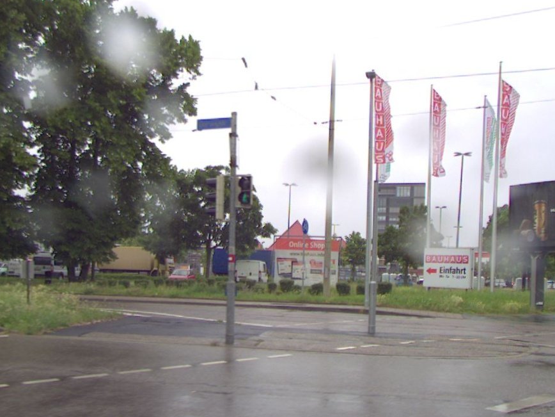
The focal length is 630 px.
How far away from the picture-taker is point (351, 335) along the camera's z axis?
44.3 ft

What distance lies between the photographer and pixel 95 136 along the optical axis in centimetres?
4269

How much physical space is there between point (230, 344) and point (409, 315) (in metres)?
11.4

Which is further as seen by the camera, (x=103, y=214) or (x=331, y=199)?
(x=103, y=214)

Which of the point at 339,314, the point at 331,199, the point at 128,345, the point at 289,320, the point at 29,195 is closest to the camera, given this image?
the point at 128,345

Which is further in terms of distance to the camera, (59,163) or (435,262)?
(59,163)

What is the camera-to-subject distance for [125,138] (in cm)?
3877

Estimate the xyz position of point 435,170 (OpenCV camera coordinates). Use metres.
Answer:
(9.02, -2.03, 37.98)

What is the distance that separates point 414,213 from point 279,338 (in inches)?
1903

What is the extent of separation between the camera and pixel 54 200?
39.7 m

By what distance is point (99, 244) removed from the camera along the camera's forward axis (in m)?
39.6

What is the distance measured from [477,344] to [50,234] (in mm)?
31348

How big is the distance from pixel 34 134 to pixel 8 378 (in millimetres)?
36991

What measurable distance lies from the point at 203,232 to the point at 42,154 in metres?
11.9

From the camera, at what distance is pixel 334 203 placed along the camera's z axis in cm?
2739

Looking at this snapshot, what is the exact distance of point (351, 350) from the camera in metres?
11.3

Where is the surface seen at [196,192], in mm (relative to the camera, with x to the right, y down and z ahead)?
(-5722, -1065, 44408)

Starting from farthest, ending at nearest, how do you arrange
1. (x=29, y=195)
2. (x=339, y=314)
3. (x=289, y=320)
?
(x=29, y=195)
(x=339, y=314)
(x=289, y=320)

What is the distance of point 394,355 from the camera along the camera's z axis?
1098 cm

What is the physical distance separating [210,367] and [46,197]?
3332cm

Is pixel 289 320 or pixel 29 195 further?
pixel 29 195

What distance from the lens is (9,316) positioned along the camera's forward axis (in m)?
13.6

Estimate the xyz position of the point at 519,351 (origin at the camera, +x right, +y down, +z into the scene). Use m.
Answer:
(4.37, 2.52, 11.81)
